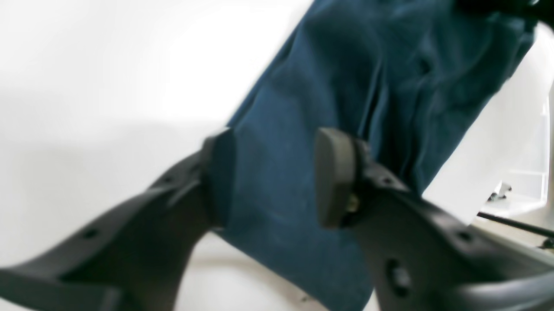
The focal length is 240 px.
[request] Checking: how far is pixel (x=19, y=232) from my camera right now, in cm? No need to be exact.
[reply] It's 16 cm away.
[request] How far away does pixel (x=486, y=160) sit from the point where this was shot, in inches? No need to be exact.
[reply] Pixel (x=486, y=160) sits about 9 in away.
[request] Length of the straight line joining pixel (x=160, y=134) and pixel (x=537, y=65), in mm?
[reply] roughly 364 mm
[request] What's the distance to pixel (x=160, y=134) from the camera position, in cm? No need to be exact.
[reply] Depth: 17 cm.
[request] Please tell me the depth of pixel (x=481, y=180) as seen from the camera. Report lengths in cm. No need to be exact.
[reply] Roughly 24 cm.
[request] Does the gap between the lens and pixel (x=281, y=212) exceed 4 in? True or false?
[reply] true
